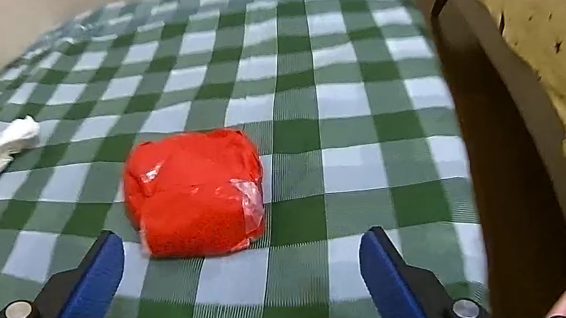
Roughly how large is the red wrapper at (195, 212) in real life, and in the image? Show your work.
Physical size ≈ 6.4 cm
Opposite edges: (188, 132), (200, 257)
Apparent size = √((200 − 188)² + (257 − 132)²) = 126 px
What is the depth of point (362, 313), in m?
0.13
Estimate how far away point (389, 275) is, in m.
0.09
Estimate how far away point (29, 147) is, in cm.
26.6
